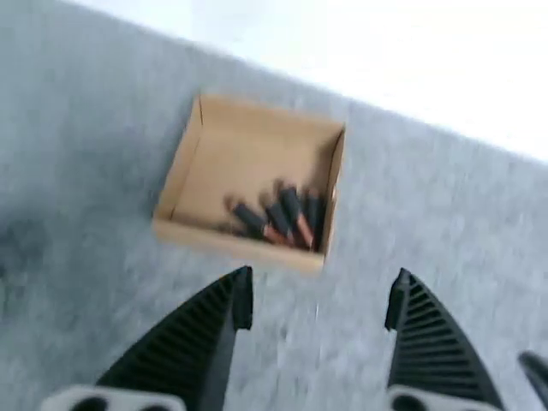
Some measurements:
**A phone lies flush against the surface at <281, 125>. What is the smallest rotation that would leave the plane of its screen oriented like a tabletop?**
About 88°.

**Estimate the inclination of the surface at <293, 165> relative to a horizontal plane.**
About 0°.

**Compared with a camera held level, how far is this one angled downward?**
About 65°.

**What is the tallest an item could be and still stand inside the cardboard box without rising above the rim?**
About 51 millimetres.

